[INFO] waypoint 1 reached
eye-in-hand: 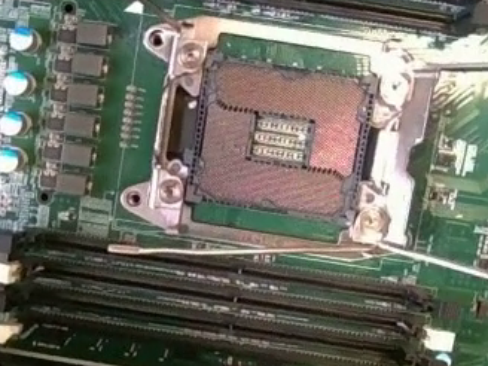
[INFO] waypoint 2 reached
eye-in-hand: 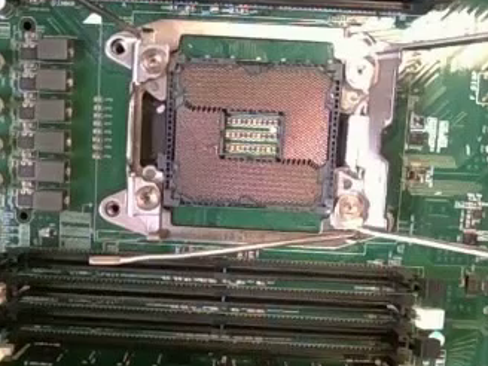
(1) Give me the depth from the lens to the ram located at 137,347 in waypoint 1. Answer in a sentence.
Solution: The ram located at 137,347 in waypoint 1 has a depth from the camera of 199 mm.
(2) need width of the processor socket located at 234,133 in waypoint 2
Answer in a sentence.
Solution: A grasp on the processor socket located at 234,133 in waypoint 2 requires a jaw opening of about 57 mm.
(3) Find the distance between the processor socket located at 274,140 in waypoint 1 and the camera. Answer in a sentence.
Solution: The depth at the processor socket located at 274,140 in waypoint 1 is 204 mm.
